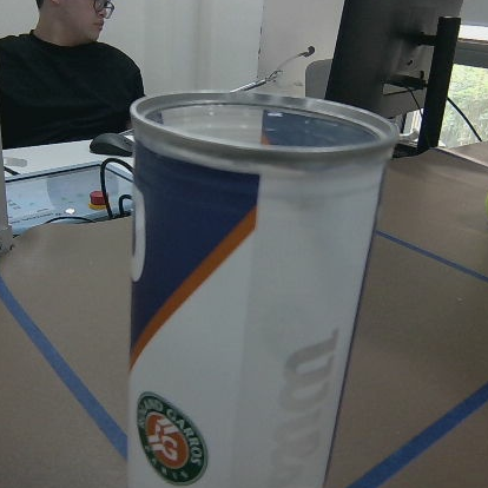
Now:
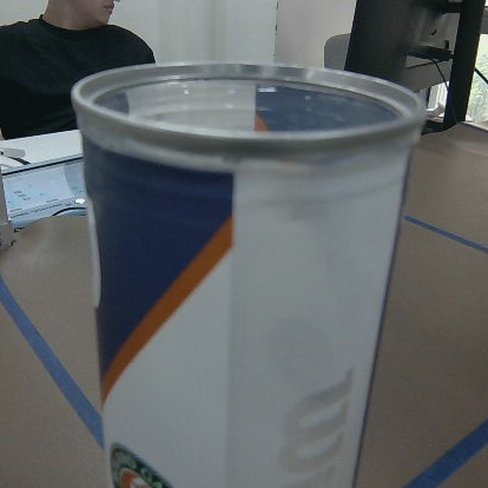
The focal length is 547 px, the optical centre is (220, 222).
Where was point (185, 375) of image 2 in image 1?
[211, 329]
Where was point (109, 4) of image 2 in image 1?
[99, 21]
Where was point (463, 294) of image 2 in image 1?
[431, 303]
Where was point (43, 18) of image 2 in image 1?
[33, 33]
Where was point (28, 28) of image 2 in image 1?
[19, 43]
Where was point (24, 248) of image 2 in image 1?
[22, 252]
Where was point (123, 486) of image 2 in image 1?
[148, 428]
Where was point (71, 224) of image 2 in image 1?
[65, 231]
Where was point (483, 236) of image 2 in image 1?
[451, 252]
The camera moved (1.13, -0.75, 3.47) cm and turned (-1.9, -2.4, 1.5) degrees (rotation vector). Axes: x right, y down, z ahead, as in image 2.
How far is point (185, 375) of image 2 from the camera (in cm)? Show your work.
Same point in image 1: (211, 329)
Lens distortion: small
With the camera's turn undone = (211, 329) rotated by (1.9, 2.4, -1.5) degrees = (236, 310)
Parallax in y = 310 - 375 = -65 px
Pixels from centre = 310 - 222 = 88 px
Depth = (focal length * move down - pixels from centre * move ahead) / parallax = (547 * (-0.75) - 88 * 3.47) / (-65) = (-410.25 - 305.36) / (-65) = -715.61 / (-65) = 11.0 cm
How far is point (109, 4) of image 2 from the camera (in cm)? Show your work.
Same point in image 1: (99, 21)
Lens distortion: small
With the camera's turn undone = (99, 21) rotated by (1.9, 2.4, -1.5) degrees = (116, 5)
Parallax in x = 116 - 109 = 7 px, too small to triangulate
Depth by eye ~ 145.0 cm
